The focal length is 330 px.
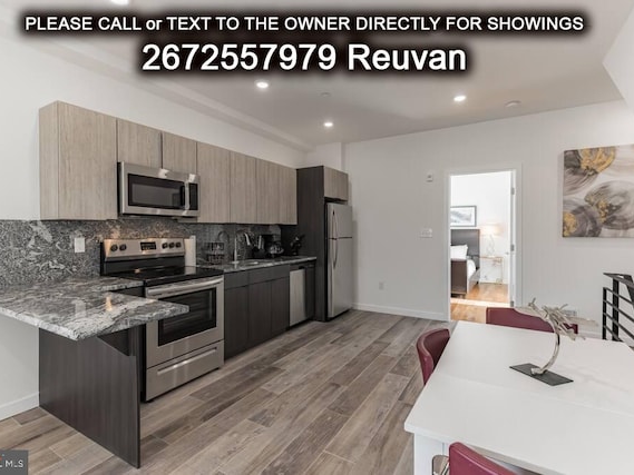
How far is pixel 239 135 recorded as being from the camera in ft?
14.0

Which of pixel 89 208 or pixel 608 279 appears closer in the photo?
pixel 89 208

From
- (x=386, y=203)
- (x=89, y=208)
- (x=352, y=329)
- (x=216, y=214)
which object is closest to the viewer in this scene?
(x=89, y=208)

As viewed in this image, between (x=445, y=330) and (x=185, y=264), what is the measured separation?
259cm

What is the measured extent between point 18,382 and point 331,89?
3545mm

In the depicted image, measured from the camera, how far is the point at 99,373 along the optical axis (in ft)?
6.31

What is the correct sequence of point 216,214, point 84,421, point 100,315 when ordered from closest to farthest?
point 100,315 < point 84,421 < point 216,214

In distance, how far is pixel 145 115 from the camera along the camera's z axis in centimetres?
316

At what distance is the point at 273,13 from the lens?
2.33m

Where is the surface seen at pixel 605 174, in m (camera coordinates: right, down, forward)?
(3.22, -0.71, 3.81)

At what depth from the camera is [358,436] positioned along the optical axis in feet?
6.90

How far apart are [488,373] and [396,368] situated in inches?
71.8

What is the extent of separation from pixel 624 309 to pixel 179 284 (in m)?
4.76

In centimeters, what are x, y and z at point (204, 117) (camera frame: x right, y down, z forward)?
(-129, -137, 377)

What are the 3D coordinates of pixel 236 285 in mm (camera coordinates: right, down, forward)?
(-804, 478, 3304)

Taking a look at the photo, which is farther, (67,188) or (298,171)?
(298,171)

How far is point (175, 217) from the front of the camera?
3043 millimetres

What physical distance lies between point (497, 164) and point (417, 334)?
2435mm

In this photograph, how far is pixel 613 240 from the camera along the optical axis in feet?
12.6

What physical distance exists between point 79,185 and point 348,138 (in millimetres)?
3746

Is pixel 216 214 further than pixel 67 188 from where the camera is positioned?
Yes

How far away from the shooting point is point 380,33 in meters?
2.52

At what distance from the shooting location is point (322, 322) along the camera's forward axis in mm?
4637
